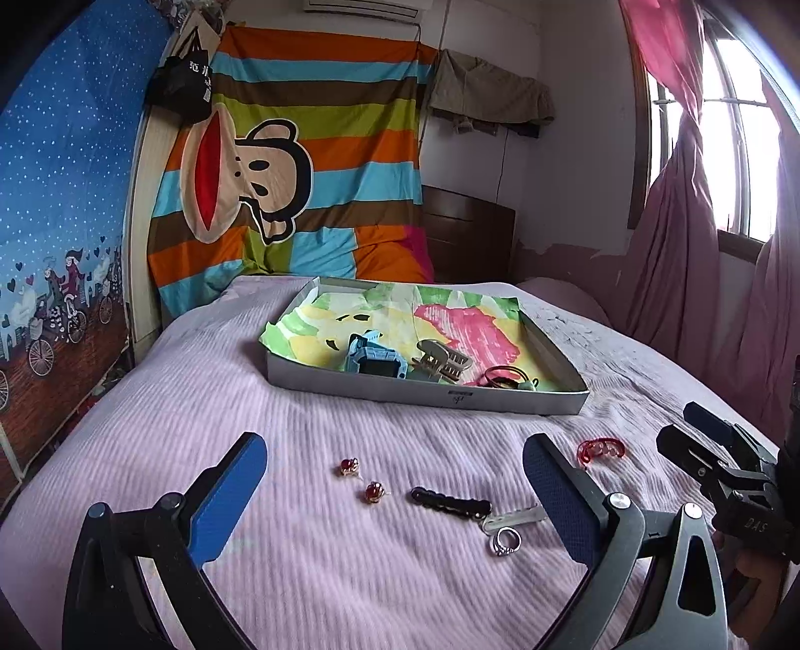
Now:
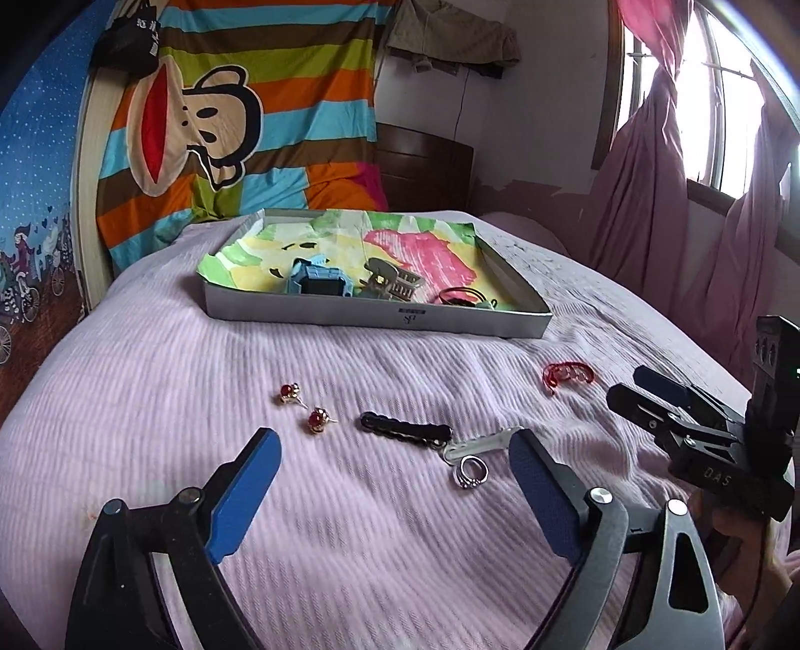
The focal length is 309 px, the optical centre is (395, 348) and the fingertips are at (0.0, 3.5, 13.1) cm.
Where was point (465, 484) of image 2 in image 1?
[499, 552]
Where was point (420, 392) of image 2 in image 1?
[466, 471]
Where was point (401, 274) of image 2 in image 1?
[451, 355]
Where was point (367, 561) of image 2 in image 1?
[409, 615]
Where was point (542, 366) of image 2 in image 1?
[577, 443]
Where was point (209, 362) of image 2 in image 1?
[273, 432]
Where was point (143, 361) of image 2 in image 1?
[210, 425]
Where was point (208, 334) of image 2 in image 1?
[270, 403]
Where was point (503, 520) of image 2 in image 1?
[531, 584]
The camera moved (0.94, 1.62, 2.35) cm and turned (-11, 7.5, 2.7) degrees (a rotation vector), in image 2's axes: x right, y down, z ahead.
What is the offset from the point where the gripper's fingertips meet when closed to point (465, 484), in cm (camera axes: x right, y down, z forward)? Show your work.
Same point in image 1: (499, 552)
Lens distortion: too large to triangulate
Estimated depth ≈ 16.3 cm
Right of the camera ≈ 4.0 cm
Down from the camera ≈ 7.9 cm
From the fingertips = (right, down, depth) − fingertips = (4.0, 7.9, 16.3) − (0.0, 3.5, 13.1) = (4.0, 4.4, 3.2) cm
If I closed now, would that point be between the fingertips? no
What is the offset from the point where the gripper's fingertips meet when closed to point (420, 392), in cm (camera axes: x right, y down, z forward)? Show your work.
Same point in image 1: (466, 471)
Lens distortion: too large to triangulate
Estimated depth ≈ 20.2 cm
Right of the camera = (x − centre x) × depth / focal length = (420 − 395) × 20.2 / 309 = 1.6 cm
Down from the camera = (y − centre y) × depth / focal length = (392 − 348) × 20.2 / 309 = 2.9 cm
From the fingertips = (right, down, depth) − fingertips = (1.6, 2.9, 20.2) − (0.0, 3.5, 13.1) = (1.6, -0.6, 7.1) cm
If I closed now, would that point be between the fingertips? no
